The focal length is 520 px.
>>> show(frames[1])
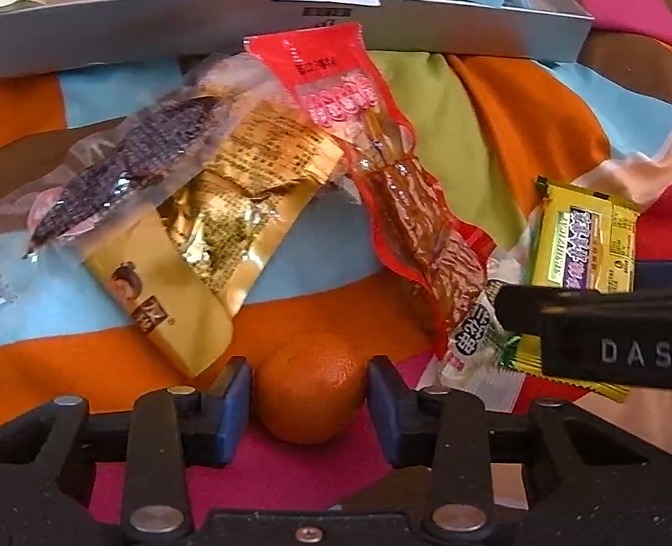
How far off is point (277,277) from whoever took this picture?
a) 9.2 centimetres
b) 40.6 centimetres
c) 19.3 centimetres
c
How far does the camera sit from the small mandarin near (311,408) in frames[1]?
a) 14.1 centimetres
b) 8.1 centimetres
a
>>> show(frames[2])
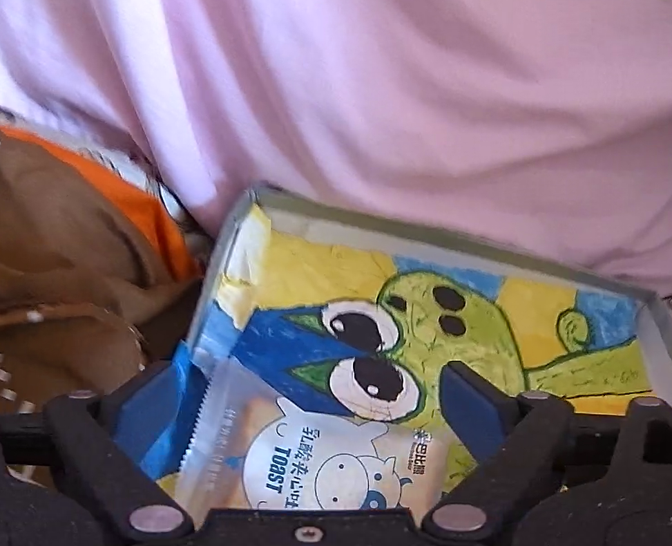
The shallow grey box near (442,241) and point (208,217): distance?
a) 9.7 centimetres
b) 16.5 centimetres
b
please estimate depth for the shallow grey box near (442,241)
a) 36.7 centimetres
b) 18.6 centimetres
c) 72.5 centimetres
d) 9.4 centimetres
a
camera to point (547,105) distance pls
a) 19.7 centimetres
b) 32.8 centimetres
b
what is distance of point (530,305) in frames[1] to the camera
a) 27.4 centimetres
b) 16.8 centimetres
b
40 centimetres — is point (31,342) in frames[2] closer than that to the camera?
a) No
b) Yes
b
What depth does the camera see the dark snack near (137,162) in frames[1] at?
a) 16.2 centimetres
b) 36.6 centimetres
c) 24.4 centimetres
a
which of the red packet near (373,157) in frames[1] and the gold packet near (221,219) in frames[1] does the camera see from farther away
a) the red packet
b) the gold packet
a
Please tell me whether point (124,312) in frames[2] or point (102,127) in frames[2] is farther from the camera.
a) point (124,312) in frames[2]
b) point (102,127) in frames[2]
b
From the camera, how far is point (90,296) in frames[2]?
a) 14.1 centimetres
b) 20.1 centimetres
b
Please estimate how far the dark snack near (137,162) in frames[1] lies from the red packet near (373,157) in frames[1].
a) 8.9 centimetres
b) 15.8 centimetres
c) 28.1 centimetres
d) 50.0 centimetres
a
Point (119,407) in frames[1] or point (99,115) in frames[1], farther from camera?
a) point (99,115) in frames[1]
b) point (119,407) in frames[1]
a
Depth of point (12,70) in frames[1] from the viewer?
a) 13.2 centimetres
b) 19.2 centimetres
b
